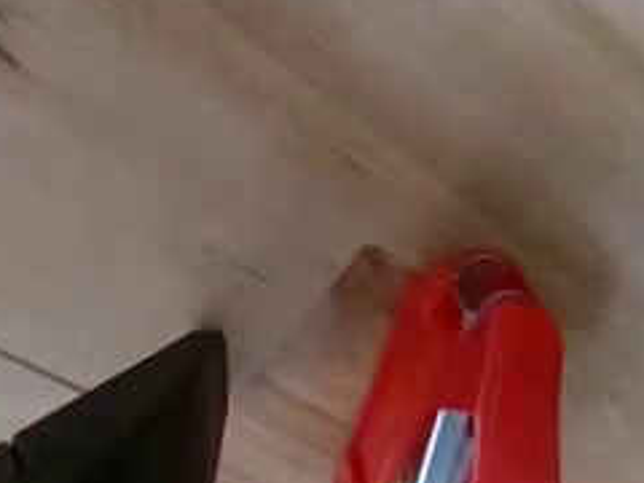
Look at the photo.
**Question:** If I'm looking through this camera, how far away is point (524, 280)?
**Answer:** It's 11.1 cm away.

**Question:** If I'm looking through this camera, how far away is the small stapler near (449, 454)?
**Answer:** It's 10.2 cm away.

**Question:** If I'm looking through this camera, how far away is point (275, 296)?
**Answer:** It's 10.9 cm away.

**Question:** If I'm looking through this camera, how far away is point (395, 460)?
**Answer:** It's 10.3 cm away.

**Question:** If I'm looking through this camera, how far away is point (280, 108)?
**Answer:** It's 10.0 cm away.

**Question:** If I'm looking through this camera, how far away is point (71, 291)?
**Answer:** It's 10.5 cm away.

